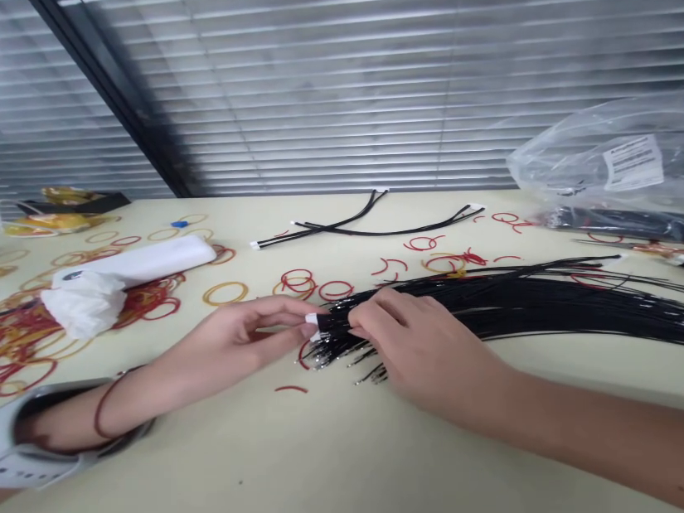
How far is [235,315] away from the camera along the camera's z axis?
0.602 feet

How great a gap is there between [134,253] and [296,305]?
249mm

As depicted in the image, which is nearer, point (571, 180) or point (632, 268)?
point (632, 268)

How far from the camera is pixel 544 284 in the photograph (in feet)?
0.77

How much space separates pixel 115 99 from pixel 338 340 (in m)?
0.61

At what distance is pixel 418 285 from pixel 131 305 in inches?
11.53

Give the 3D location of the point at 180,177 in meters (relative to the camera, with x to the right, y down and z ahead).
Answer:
(-0.320, -0.211, 0.569)

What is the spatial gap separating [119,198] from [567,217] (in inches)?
31.77

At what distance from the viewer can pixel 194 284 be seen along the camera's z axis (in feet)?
1.04

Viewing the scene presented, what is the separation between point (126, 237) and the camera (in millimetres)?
456

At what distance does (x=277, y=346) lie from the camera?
0.597 ft

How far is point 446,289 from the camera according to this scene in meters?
0.25

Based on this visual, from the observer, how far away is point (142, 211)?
1.831 feet

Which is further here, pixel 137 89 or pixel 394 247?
pixel 137 89

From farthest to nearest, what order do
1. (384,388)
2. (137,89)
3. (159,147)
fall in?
1. (159,147)
2. (137,89)
3. (384,388)

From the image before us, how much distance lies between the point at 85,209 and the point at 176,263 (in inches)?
15.55

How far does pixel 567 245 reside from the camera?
29.4 centimetres

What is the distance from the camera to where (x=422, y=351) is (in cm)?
14.2

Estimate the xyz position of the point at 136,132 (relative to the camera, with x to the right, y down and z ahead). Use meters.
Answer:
(-0.351, -0.286, 0.498)

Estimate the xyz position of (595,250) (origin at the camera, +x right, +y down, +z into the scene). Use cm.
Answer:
(30.2, -1.0, 27.8)

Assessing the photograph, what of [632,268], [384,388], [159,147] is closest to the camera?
[384,388]

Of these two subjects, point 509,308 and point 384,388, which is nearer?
point 384,388

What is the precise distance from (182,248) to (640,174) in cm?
55.4
